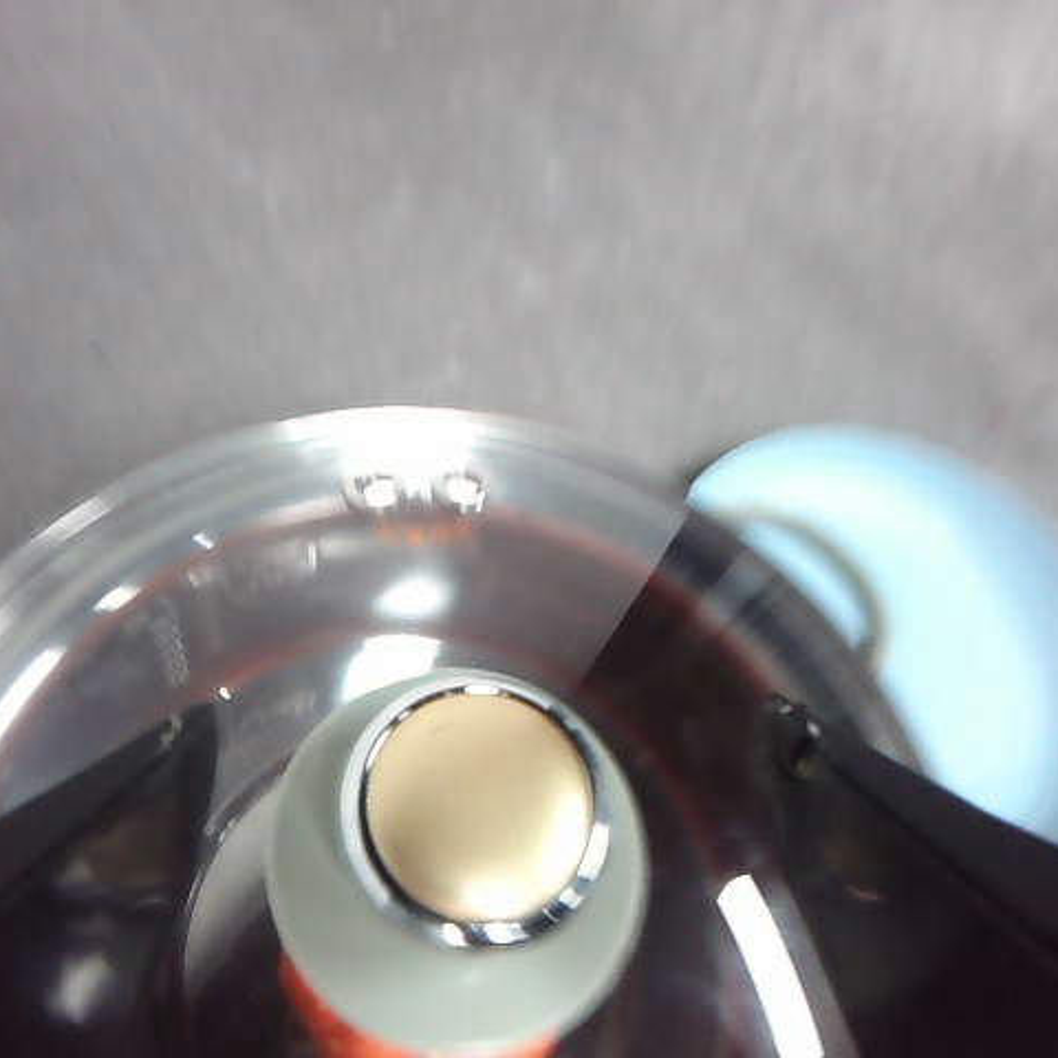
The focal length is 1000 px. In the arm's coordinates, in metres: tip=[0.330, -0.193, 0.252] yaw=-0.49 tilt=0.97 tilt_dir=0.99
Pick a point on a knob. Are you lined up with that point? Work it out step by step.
Knob: pixel (474, 805)
Spot straight below the gripper: (460, 881)
Gap right in the picture ≈ 0.003 m
Gap up in the picture ≈ 0.012 m
Picture right, in the arm's axes = (cos(yaw), sin(yaw)) = (cos(-0.49), sin(-0.49)) = (0.882, -0.471)
Picture up, in the arm's axes = (-sin(yaw), cos(yaw)) = (0.471, 0.882)
Move = gap right × picture right + gap up × picture up = 0.003 × (0.882, -0.471) + 0.012 × (0.471, 0.882) = (0.008, 0.009) m
Goal = tip + move = (0.330, -0.193) + (0.008, 0.009) = (0.338, -0.184) m
Length of the move = √(0.008² + 0.009²) = 0.012 m
Lined up (within 0.02 m)? 0.012 < 0.02, so yes
